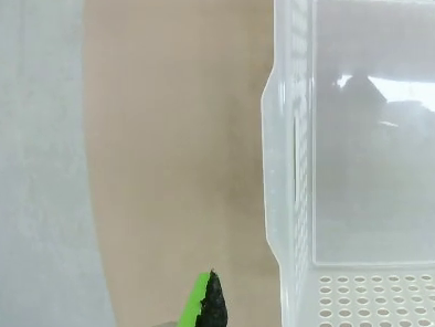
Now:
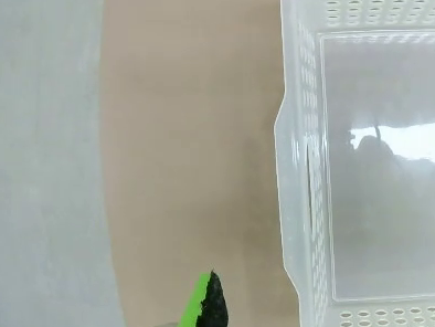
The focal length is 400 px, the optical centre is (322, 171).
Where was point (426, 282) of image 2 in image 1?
[406, 250]
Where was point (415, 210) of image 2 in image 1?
[399, 179]
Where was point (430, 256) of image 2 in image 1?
[413, 226]
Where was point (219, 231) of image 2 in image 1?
[201, 191]
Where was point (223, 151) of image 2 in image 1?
[207, 111]
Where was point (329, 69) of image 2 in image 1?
[320, 31]
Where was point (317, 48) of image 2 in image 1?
[309, 8]
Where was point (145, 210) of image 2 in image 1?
[126, 168]
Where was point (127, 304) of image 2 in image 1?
[108, 261]
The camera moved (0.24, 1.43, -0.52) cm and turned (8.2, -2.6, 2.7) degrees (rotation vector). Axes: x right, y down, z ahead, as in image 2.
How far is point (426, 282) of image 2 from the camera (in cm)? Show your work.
Match in image 1: (406, 250)
Lens distortion: too large to triangulate
Depth ≈ 27.6 cm
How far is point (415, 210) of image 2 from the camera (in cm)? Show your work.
Match in image 1: (399, 179)
Lens distortion: small
Without the rotation = (399, 179) rotated by (-8.2, 2.6, -2.7) degrees = (421, 233)
Shift in y = 233 − 210 = 23 px
Pixels from centre = 233 − 171 = 62 px
Depth = (focal length × move down − pixels from centre × move ahead) / shift = (400 × 1.43 − 62 × (-0.52)) / 23 = (572 − (-32.24)) / 23 = 604.24 / 23 = 26.3 cm
